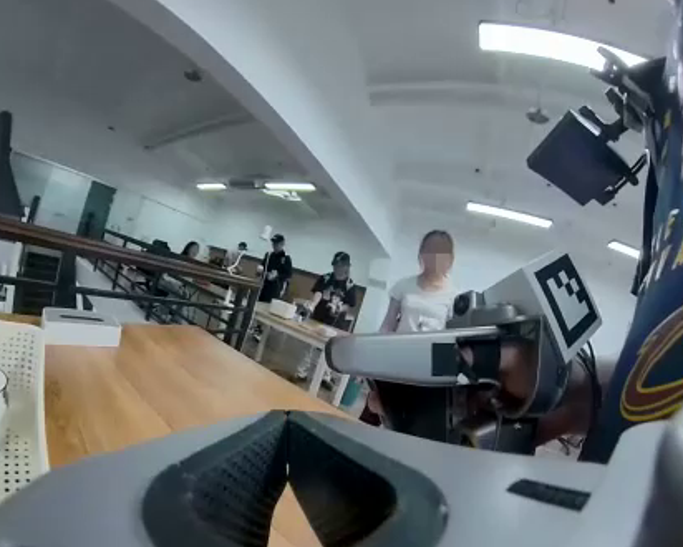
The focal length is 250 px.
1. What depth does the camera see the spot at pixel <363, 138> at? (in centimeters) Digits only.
293.9
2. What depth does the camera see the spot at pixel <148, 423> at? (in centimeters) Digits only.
31.2
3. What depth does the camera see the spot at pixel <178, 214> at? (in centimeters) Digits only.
527.7
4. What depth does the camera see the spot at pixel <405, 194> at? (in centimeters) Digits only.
474.7
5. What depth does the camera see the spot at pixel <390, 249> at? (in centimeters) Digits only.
483.8
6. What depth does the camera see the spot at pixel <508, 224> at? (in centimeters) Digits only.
451.3
